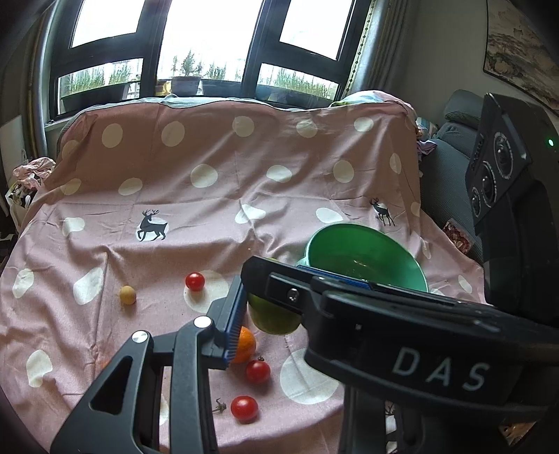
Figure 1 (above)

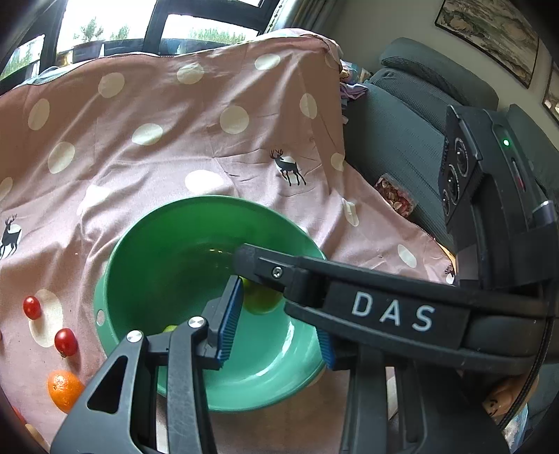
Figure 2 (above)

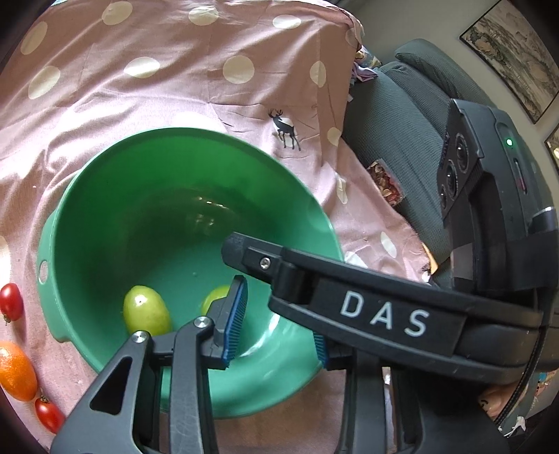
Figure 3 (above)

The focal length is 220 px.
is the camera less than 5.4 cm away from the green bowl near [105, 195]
No

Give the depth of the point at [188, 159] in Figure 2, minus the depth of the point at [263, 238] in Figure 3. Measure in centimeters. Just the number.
15.4

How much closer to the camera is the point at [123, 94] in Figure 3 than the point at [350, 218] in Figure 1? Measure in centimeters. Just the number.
31.1

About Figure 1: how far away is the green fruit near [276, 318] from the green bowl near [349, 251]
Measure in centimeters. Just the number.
30.5

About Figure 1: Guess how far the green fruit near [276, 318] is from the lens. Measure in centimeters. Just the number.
10.6

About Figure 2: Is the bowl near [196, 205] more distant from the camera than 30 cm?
No

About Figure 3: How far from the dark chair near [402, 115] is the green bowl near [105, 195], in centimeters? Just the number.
75.4

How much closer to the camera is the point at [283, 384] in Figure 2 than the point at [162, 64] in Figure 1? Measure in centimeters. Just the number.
65.0

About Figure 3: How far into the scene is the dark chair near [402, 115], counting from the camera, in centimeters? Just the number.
54.0

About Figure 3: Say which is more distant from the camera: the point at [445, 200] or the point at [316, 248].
point at [316, 248]

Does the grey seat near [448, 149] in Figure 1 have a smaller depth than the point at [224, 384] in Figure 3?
No

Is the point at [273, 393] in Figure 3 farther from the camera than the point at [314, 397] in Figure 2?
No

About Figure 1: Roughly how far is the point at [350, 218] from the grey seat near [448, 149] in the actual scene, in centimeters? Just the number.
65.3

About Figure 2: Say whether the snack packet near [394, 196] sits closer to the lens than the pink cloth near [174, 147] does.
No

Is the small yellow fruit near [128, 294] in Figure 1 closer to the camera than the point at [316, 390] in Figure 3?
No

